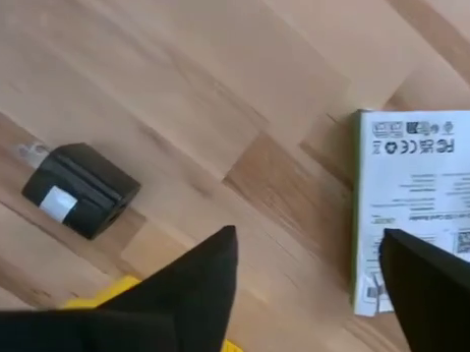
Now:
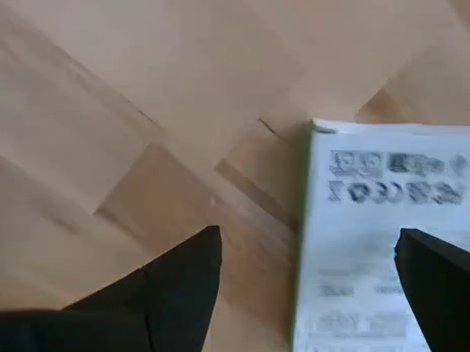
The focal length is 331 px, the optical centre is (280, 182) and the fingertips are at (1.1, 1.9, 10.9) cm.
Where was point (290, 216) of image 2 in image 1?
[347, 178]
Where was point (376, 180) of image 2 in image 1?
[401, 139]
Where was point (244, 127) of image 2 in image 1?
[315, 118]
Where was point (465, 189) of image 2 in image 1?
[455, 142]
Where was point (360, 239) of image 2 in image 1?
[395, 178]
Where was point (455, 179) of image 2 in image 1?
[448, 136]
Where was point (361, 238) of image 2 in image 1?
[395, 178]
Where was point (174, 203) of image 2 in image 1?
[272, 171]
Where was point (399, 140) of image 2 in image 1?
[411, 115]
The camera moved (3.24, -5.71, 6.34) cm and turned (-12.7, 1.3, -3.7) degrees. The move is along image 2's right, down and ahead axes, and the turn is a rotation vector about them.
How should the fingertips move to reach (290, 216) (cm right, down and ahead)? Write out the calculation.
Same point in image 1: (347, 178)
Lens distortion: small
Corrected for the turn = (347, 178) rotated by (12.7, -1.3, 3.7) degrees = (343, 108)
Shift in y = 108 - 216 = -108 px
Pixels from centre = 108 - 182 = -74 px
Depth = (focal length · move down - pixels from centre · move ahead) / shift = (331 · (-5.71) - (-74) · 6.34) / (-108) = (-1890.01 - (-469.16)) / (-108) = -1420.85 / (-108) = 13.2 cm
Right of the camera = (x - centre x) · depth / focal length = (290 - 280) · 13.2 / 331 = 0.4 cm
Down from the camera = (y - centre y) · depth / focal length = (216 - 182) · 13.2 / 331 = 1.4 cm
Offset = (right, down, depth) - fingertips = (0.4, 1.4, 13.2) - (1.1, 1.9, 10.9) = (-0.7, -0.5, 2.3) cm
Between the fingers? no
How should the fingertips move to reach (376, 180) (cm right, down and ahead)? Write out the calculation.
Same point in image 1: (401, 139)
Lens distortion: small
Corrected for the turn = (401, 139) rotated by (12.7, -1.3, 3.7) degrees = (404, 70)
Shift in y = 70 - 180 = -110 px
Pixels from centre = 70 - 182 = -112 px
Depth = (focal length · move down - pixels from centre · move ahead) / shift = (331 · (-5.71) - (-112) · 6.34) / (-110) = (-1890.01 - (-710.08)) / (-110) = -1179.93 / (-110) = 10.7 cm
Right of the camera = (x - centre x) · depth / focal length = (376 - 280) · 10.7 / 331 = 3.1 cm
Down from the camera = (y - centre y) · depth / focal length = (180 - 182) · 10.7 / 331 = -0.1 cm
Offset = (right, down, depth) - fingertips = (3.1, -0.1, 10.7) - (1.1, 1.9, 10.9) = (2.0, -2.0, -0.2) cm
Between the fingers? no
